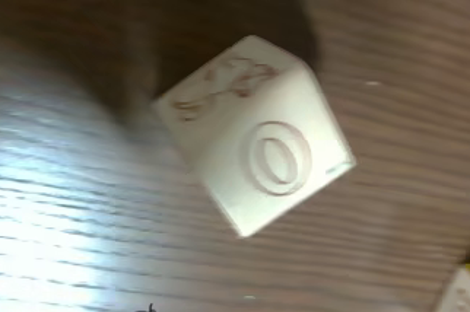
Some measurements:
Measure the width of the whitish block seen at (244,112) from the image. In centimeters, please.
Just about 2.9cm.

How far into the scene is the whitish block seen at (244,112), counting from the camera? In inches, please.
I'd estimate 3.7in.

